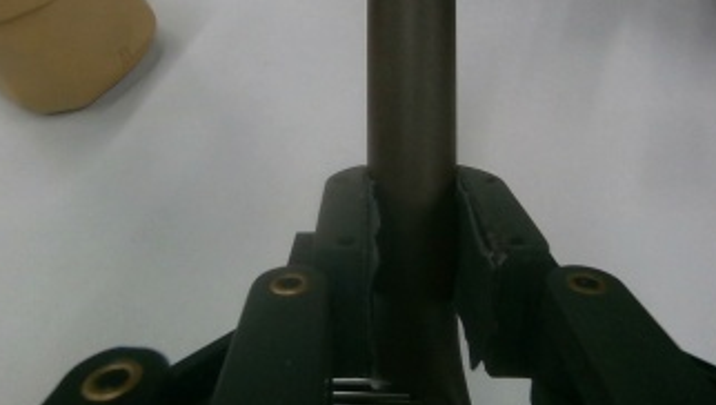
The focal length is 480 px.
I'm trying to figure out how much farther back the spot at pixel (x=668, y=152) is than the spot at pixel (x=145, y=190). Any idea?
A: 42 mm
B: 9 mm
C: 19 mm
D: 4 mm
A

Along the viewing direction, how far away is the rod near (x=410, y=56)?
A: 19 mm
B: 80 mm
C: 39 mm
B

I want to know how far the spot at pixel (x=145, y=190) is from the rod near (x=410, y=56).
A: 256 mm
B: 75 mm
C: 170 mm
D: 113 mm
C

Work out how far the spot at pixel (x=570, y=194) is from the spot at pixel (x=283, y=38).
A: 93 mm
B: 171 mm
B

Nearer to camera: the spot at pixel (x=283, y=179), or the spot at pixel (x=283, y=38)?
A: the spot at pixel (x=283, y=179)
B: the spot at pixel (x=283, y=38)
A

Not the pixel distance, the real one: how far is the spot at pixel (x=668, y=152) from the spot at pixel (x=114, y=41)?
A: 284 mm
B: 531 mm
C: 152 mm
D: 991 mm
A

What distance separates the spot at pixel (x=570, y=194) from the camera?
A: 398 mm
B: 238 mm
B

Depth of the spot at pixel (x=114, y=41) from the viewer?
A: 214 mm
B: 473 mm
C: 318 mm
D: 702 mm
A

